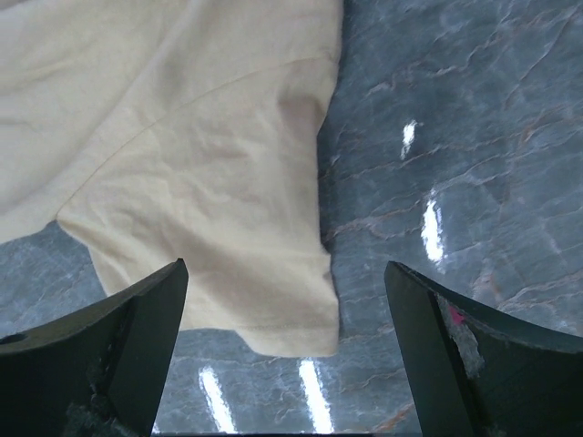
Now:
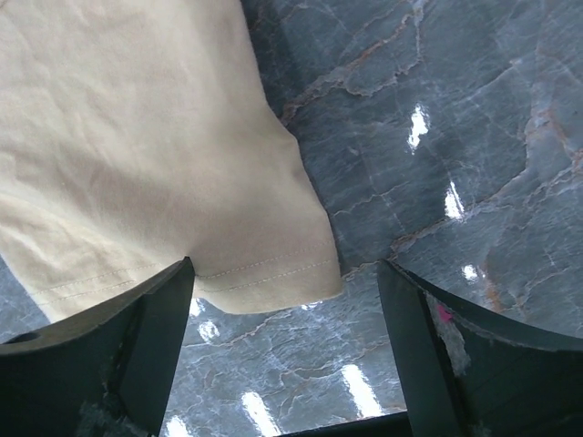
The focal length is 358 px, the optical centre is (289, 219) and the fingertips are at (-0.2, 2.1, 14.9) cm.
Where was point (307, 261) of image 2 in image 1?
[319, 330]
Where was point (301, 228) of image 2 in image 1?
[319, 307]
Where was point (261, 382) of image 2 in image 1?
[267, 395]
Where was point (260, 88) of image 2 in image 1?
[316, 216]
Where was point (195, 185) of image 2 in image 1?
[253, 263]
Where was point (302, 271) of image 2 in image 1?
[314, 336]
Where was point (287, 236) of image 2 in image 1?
[309, 310]
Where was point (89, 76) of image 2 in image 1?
[199, 181]
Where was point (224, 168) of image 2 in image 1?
[276, 257]
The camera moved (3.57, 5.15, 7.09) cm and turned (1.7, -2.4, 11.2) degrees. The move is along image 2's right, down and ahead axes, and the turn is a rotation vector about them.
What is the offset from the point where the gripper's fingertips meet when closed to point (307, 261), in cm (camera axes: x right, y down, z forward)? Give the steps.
In image 1: (319, 330)
Lens distortion: small
Corrected for the turn = (319, 330) rotated by (-1.7, 2.4, -11.2) degrees = (357, 333)
Disparity in y = 333 - 261 = 72 px
Pixels from centre = 333 - 219 = 114 px
Depth = (focal length * move down - pixels from centre * move ahead) / disparity = (358 * 5.15 - 114 * 7.09) / 72 = (1843.7 - 808.26) / 72 = 1035.44 / 72 = 14.4 cm
Right of the camera = (x - centre x) * depth / focal length = (307 - 289) * 14.4 / 358 = 0.7 cm
Down from the camera = (y - centre y) * depth / focal length = (261 - 219) * 14.4 / 358 = 1.7 cm
Offset = (right, down, depth) - fingertips = (0.7, 1.7, 14.4) - (-0.2, 2.1, 14.9) = (0.9, -0.4, -0.5) cm
Between the fingers? yes
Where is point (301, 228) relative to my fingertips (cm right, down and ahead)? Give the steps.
In image 1: (319, 307)
Lens distortion: small
Corrected for the turn = (319, 307) rotated by (-1.7, 2.4, -11.2) degrees = (352, 310)
Disparity in y = 310 - 228 = 82 px
Pixels from centre = 310 - 219 = 91 px
Depth = (focal length * move down - pixels from centre * move ahead) / disparity = (358 * 5.15 - 91 * 7.09) / 82 = (1843.7 - 645.19) / 82 = 1198.51 / 82 = 14.6 cm
Right of the camera = (x - centre x) * depth / focal length = (301 - 289) * 14.6 / 358 = 0.5 cm
Down from the camera = (y - centre y) * depth / focal length = (228 - 219) * 14.6 / 358 = 0.4 cm
Offset = (right, down, depth) - fingertips = (0.5, 0.4, 14.6) - (-0.2, 2.1, 14.9) = (0.7, -1.7, -0.3) cm
Between the fingers? maybe
